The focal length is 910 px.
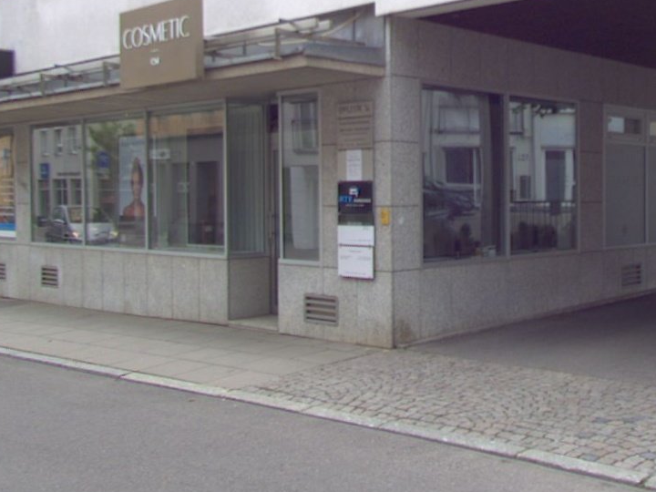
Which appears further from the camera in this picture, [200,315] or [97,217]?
[97,217]

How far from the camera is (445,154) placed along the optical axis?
9939mm

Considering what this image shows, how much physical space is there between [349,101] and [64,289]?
6.42 meters

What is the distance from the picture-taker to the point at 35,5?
13.7 meters

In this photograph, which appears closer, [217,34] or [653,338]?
[653,338]

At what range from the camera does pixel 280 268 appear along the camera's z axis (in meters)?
9.91

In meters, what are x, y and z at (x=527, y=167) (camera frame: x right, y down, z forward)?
(2.47, -0.94, 10.97)

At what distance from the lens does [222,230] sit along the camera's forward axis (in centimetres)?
1116

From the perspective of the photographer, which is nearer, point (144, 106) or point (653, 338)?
point (653, 338)

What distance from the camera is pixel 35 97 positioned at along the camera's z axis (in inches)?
461

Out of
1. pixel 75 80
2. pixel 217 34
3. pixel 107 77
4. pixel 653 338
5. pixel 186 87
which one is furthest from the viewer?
pixel 75 80

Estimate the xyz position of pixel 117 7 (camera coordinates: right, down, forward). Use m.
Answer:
(-2.66, -2.98, 11.96)

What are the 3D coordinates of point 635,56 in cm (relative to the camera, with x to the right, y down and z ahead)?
(402, -241, 1140)

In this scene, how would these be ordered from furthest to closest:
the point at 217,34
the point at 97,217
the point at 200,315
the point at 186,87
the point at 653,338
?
the point at 97,217
the point at 200,315
the point at 186,87
the point at 217,34
the point at 653,338

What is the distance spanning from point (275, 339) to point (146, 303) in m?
2.94

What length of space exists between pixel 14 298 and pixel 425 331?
7.81 meters

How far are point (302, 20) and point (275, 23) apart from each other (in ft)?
1.14

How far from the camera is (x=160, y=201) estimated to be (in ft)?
40.7

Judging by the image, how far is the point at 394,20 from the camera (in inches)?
338

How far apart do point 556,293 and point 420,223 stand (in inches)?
99.6

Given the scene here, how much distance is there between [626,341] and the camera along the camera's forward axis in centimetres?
825

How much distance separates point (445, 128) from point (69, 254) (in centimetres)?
615

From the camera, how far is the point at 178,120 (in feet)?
41.3
